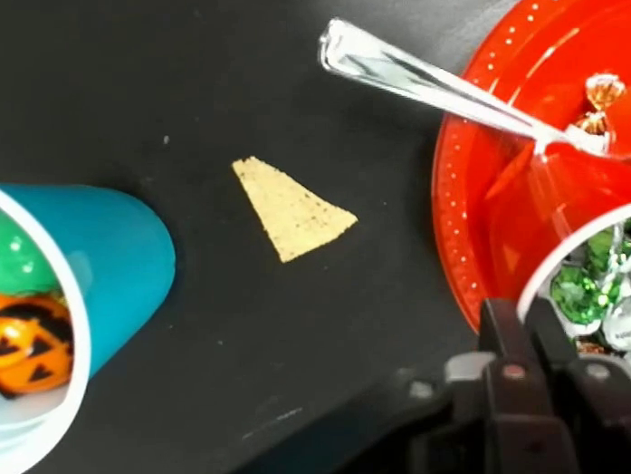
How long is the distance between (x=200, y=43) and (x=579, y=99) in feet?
0.528

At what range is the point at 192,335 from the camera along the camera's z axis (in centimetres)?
32.3

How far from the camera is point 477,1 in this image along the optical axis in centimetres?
27.6

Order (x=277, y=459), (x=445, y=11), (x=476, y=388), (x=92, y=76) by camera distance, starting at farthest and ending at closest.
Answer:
(x=92, y=76) → (x=445, y=11) → (x=476, y=388) → (x=277, y=459)

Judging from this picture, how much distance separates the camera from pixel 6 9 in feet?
1.004

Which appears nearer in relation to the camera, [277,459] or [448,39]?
[277,459]

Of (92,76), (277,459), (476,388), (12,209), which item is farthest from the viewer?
(92,76)

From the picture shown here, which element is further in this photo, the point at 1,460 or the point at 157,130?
the point at 157,130

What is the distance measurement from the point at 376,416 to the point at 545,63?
183mm

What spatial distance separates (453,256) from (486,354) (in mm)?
108

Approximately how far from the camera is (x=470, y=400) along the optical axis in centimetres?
12.3

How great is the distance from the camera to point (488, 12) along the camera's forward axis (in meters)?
0.277

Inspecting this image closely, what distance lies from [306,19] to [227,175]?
0.076 meters

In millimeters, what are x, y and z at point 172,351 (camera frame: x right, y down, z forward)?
(-68, 55, 326)

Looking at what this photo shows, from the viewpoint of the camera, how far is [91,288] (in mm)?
207

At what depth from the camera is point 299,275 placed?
1.017ft

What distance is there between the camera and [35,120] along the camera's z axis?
0.314 meters

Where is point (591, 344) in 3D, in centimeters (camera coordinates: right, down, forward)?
(7.9, 3.1, 18.3)

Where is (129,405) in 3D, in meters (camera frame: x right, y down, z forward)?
(-0.090, 0.083, 0.335)

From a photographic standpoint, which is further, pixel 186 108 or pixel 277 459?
pixel 186 108

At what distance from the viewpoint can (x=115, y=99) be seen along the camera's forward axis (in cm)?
30.7

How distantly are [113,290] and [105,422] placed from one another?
0.460 ft

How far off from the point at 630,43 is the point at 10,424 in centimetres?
25.9
